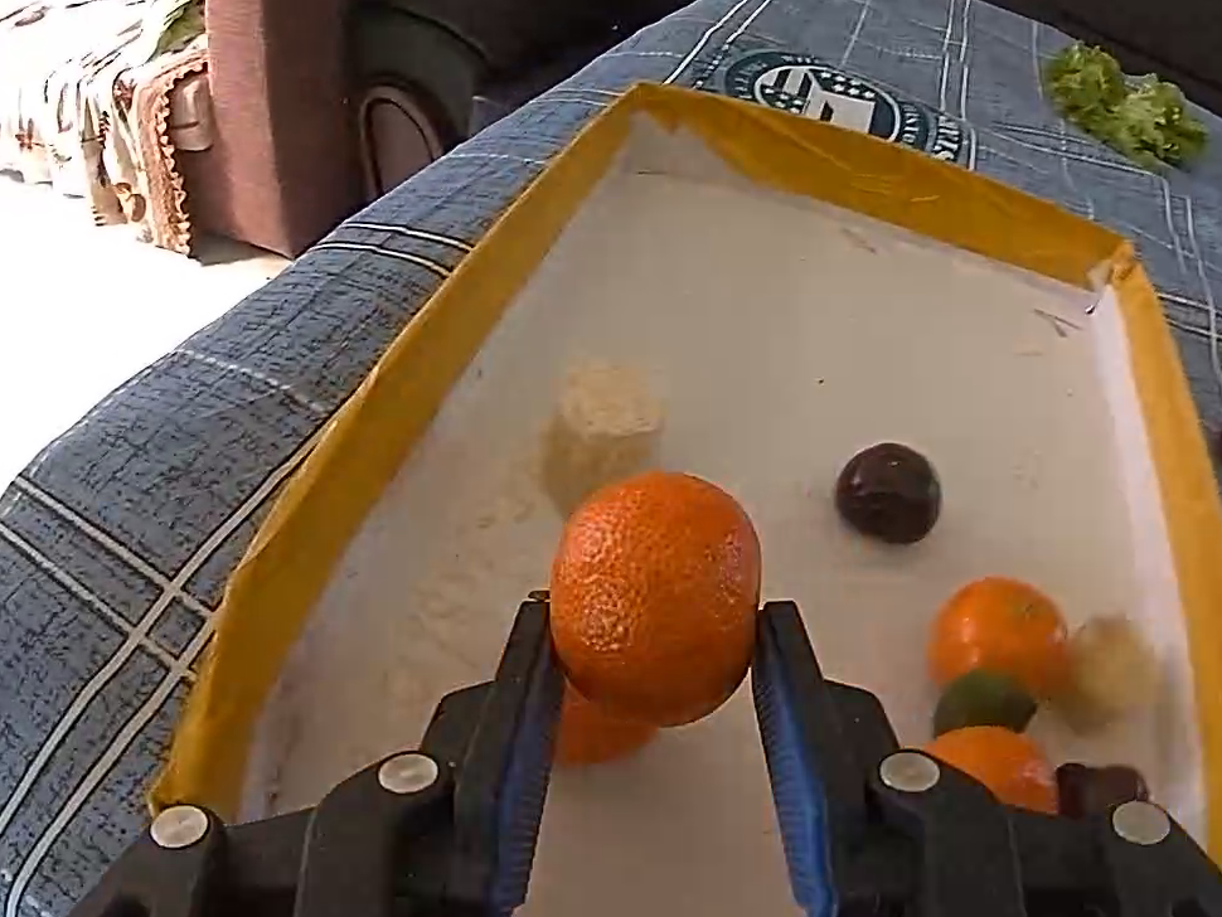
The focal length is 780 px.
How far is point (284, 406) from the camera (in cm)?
20.3
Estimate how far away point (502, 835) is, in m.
0.071
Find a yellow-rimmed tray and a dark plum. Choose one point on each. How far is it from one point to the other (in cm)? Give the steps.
Yellow-rimmed tray: at (1187, 457), depth: about 20.4 cm
Dark plum: at (886, 494), depth: about 19.7 cm
Difference across the image: about 10.8 cm
Depth difference = 20.4 - 19.7 = 0.7 cm
Straight-line distance = sqrt(difference across the image^2 + depth difference^2) = sqrt(10.8^2 + 0.7^2) = 10.8 cm
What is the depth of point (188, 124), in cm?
117.7
